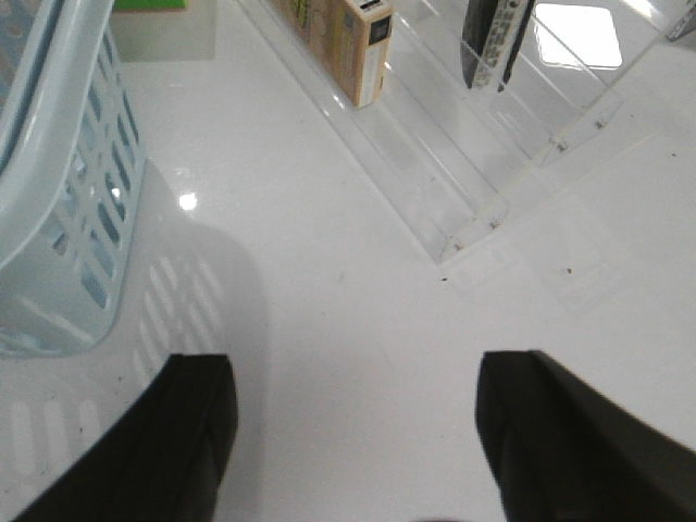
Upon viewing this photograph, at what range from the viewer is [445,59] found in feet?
1.493

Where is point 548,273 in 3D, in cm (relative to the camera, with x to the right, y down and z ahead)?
(14.1, 1.7, 37.1)

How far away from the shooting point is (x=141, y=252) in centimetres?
36.6

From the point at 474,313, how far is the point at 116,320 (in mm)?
232

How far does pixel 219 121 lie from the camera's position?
16.38 inches

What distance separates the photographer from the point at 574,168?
0.411 meters

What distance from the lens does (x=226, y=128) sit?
0.413 meters

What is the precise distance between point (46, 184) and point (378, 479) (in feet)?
0.770

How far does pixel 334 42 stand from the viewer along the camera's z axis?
39.7 centimetres

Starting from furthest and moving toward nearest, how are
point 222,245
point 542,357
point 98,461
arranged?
point 222,245 → point 542,357 → point 98,461

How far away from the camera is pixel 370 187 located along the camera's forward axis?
0.396m

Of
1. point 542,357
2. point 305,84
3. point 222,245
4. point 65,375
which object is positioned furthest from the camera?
point 305,84

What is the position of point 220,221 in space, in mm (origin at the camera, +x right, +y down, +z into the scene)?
(-88, -19, 378)

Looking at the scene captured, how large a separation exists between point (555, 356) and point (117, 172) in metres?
0.294

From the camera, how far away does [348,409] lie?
1.073 ft

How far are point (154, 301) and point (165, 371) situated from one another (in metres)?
0.264

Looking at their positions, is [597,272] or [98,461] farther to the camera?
[597,272]

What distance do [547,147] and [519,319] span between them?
11.7 cm

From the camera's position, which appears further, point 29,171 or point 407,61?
point 407,61

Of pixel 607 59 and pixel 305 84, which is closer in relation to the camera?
pixel 305 84

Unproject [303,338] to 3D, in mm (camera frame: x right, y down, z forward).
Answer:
(-26, 58, 345)

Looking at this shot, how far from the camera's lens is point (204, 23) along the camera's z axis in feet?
1.507

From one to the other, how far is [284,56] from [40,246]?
28.8cm
